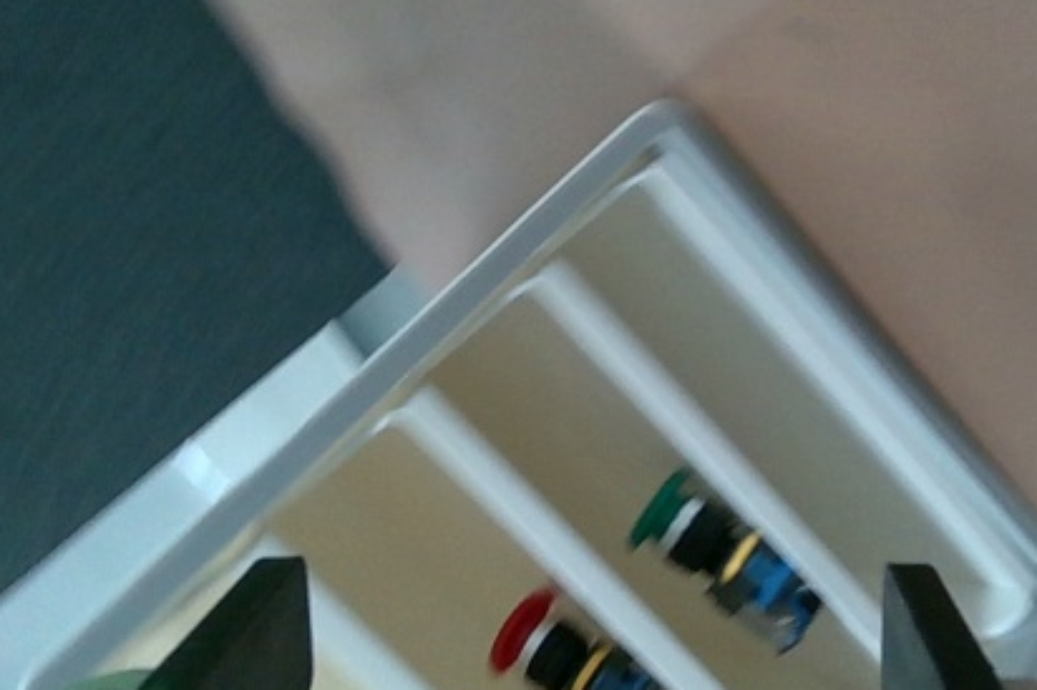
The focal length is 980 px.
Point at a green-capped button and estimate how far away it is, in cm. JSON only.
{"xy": [713, 540], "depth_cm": 38.5}
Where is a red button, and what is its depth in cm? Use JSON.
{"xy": [560, 645], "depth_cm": 38.4}
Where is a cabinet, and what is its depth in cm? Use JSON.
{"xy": [852, 363], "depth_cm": 40.5}
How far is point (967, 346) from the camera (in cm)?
37.3
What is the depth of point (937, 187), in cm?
33.0
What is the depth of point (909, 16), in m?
0.290
